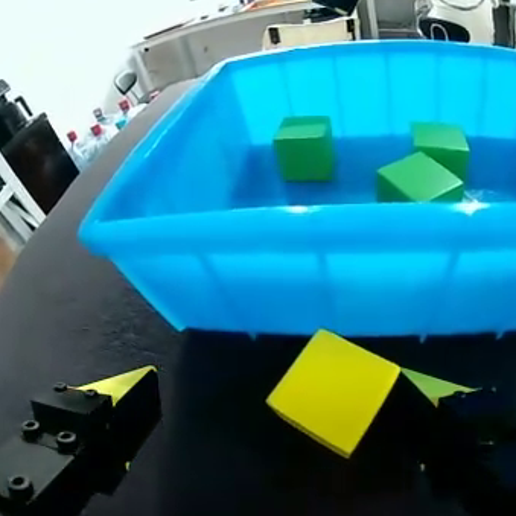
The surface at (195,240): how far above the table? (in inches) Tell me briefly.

Its height is 2.7 in.

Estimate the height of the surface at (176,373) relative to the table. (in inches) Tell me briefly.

It's 0.0 in up.

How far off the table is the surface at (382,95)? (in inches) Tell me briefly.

Its height is 1.4 in.

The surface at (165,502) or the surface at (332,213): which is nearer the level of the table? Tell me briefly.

The surface at (165,502) is lower.

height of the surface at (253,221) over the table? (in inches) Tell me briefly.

Its height is 2.8 in.

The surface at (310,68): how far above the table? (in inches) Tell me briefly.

Its height is 2.3 in.

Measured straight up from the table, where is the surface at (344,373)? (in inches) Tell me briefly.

It's 1.2 in up.

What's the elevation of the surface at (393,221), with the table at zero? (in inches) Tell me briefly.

Its height is 2.8 in.

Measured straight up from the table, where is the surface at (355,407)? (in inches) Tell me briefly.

It's 1.2 in up.

